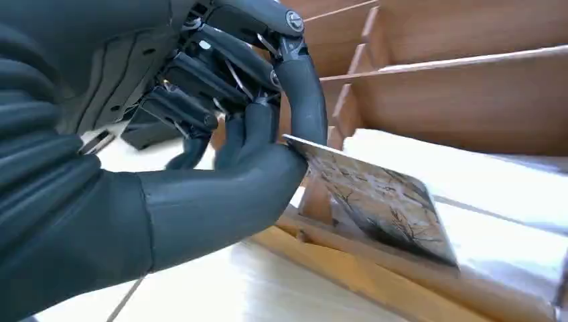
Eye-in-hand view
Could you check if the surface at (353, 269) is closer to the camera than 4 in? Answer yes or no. no
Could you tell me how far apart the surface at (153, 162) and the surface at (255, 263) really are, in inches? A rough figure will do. 12 in
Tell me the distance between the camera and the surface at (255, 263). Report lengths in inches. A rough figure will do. 8 in
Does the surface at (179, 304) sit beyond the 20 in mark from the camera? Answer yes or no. no
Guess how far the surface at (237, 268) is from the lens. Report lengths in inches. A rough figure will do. 9 in
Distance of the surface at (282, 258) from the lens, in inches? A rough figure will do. 8 in
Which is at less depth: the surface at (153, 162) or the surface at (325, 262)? the surface at (325, 262)
